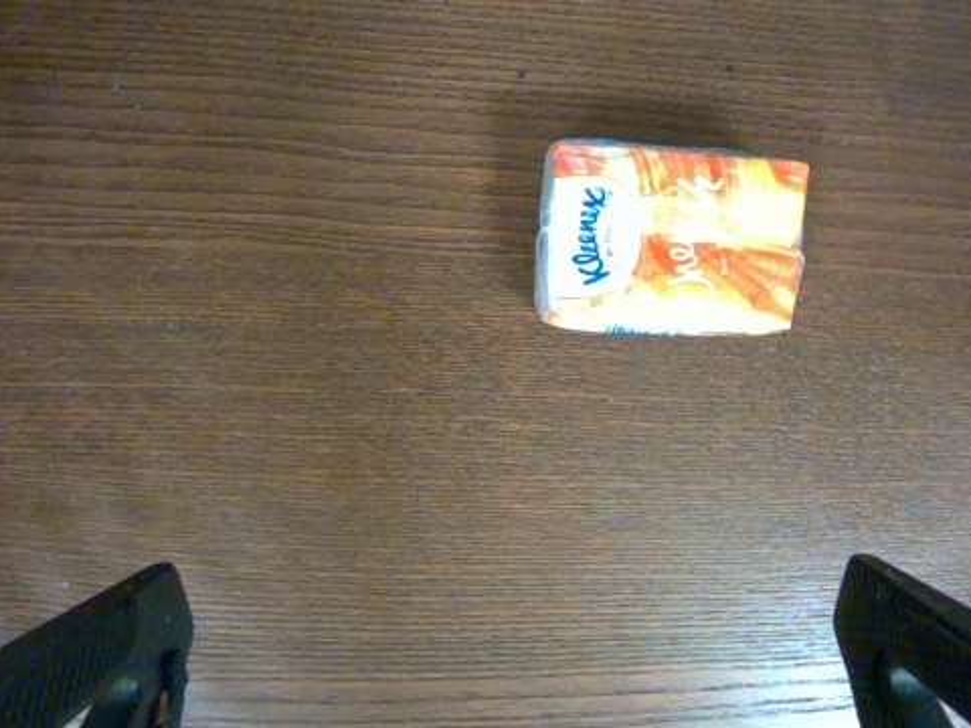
- length estimate for the orange Kleenex tissue pack (cm): 7.7
- width across the orange Kleenex tissue pack (cm): 5.2
- camera-to-orange Kleenex tissue pack distance (cm): 18.9
